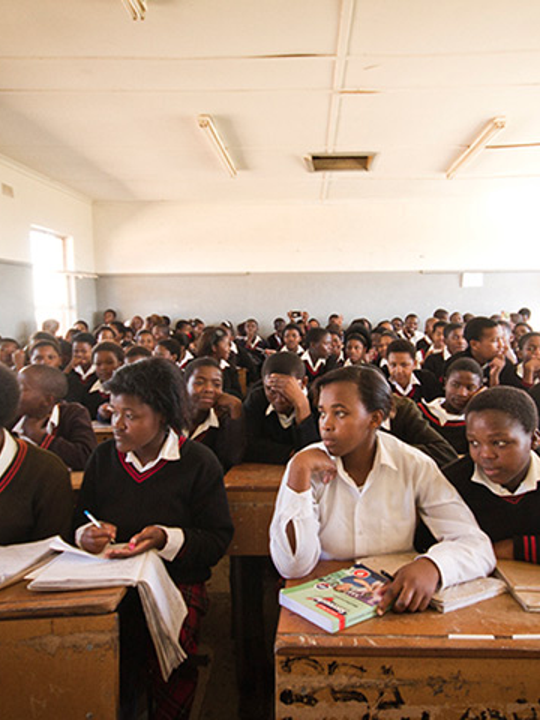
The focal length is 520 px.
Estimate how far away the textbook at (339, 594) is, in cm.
121.8
